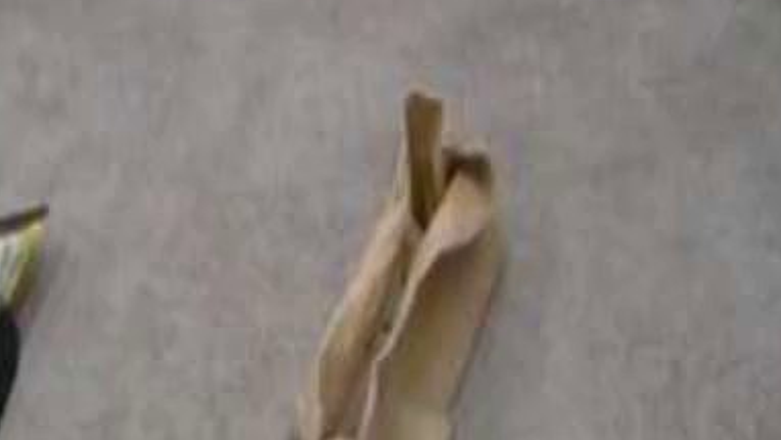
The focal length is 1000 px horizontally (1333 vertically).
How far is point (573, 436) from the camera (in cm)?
46.8
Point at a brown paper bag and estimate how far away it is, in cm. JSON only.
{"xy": [375, 412], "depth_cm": 43.1}
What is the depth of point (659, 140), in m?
0.591
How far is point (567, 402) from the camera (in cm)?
48.2
